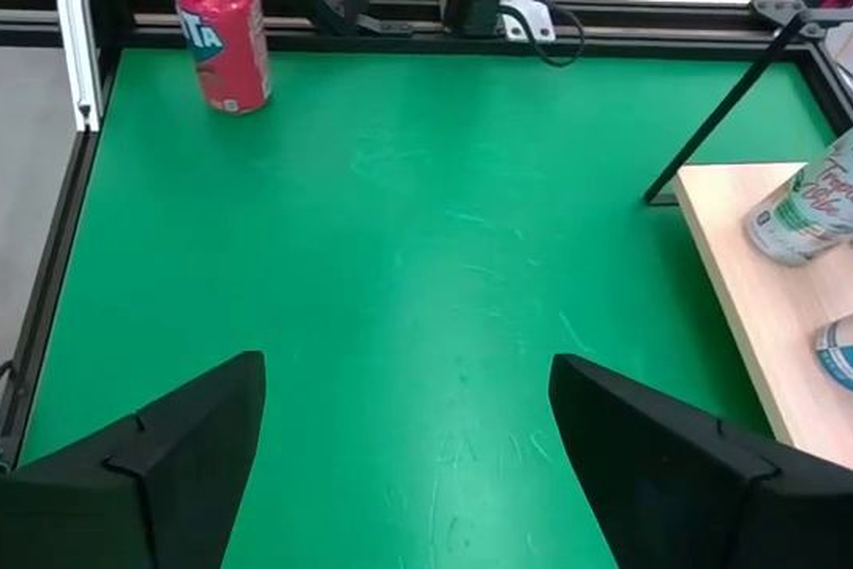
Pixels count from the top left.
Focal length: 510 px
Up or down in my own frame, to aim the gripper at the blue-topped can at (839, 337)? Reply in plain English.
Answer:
It's down.
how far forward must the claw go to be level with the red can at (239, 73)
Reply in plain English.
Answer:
Approx. 14.5 inches.
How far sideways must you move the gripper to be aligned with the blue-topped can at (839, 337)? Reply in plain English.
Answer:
About 12.2 inches to the right, I think.
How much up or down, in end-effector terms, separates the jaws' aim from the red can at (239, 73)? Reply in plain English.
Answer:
About 2.9 inches up.
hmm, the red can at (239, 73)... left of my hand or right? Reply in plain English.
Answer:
Left, that's it.
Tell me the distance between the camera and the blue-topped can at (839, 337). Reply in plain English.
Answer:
I'd say 13.4 inches.
